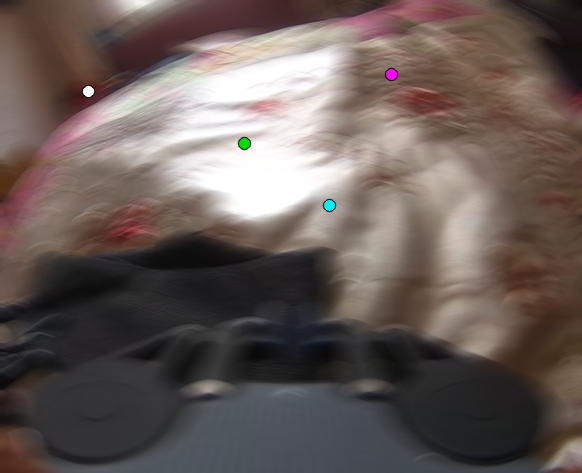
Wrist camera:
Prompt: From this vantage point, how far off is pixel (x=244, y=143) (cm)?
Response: 38.0

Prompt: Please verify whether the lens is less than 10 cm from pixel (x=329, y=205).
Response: nope

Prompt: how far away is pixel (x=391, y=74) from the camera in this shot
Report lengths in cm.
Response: 38.3

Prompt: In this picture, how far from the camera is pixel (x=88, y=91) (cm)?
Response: 148.0

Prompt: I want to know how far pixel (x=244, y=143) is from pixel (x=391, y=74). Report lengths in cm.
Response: 29.0

